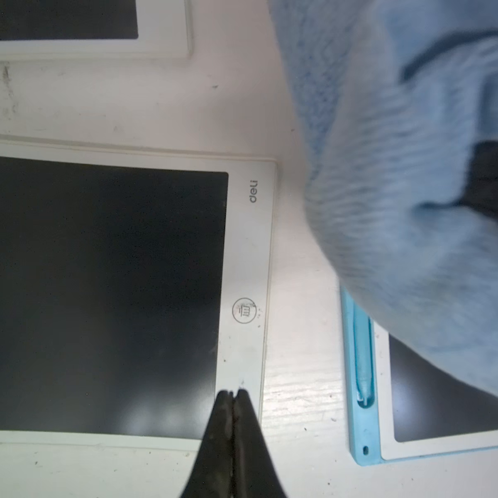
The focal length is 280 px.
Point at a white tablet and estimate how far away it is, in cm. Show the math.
Location: (54, 277)
Endpoints: (50, 443), (57, 142)
Apparent span = sqrt((57 - 50)^2 + (443 - 142)^2) = 301 px
Physical span ≈ 15.2 cm
Distance = focal length * physical span / apparent span = 280 * 15.2 / 301 = 14.1 cm
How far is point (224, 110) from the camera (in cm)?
15.1
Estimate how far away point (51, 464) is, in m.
0.154
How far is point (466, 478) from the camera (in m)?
0.168
